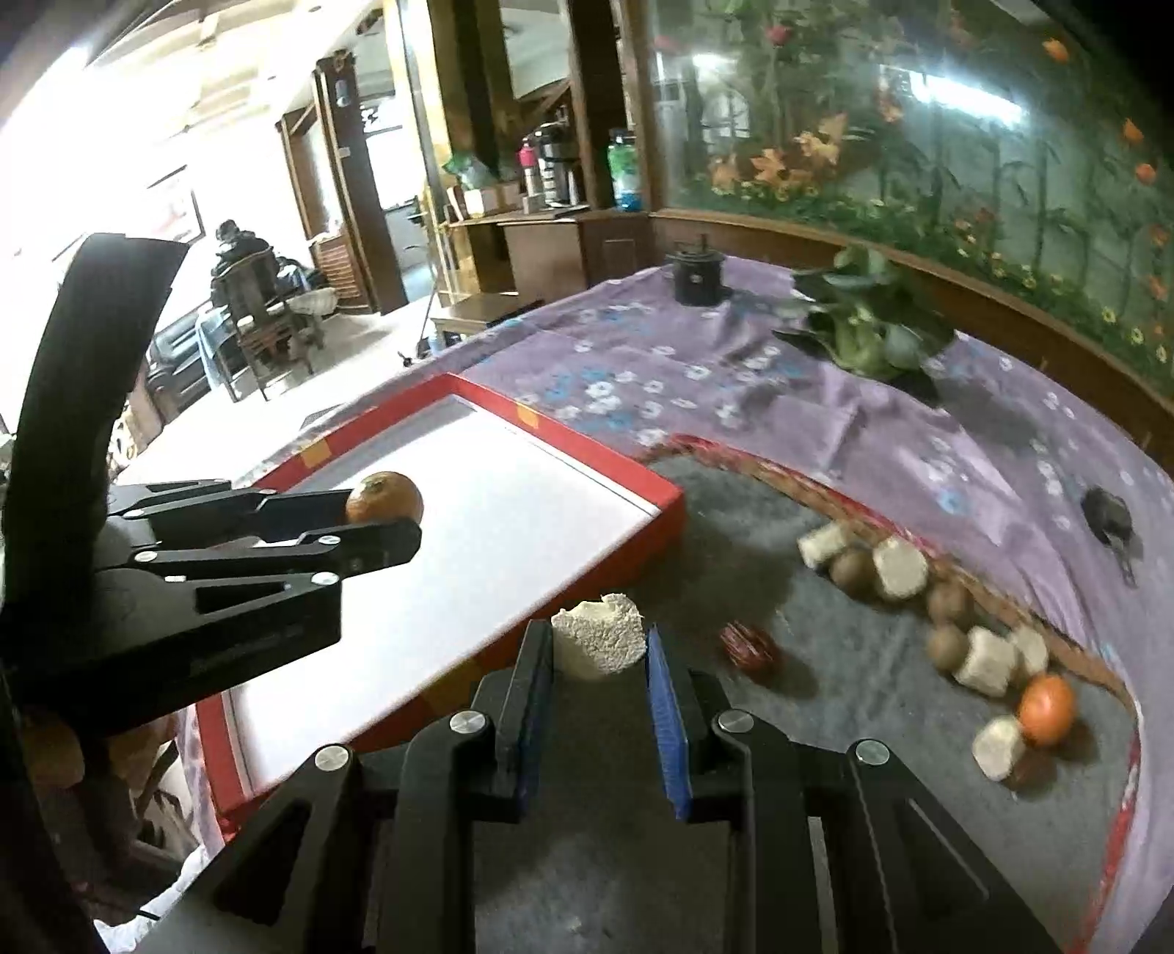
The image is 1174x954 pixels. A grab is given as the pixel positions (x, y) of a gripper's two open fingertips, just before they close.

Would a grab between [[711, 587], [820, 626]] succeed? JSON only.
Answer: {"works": false, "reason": "misses"}

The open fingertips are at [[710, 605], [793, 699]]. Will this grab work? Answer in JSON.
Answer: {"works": true}

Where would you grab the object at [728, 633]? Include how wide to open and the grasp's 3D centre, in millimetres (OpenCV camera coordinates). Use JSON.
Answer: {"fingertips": [[721, 683], [773, 623]], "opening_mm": 39, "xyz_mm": [68, 57, 183]}

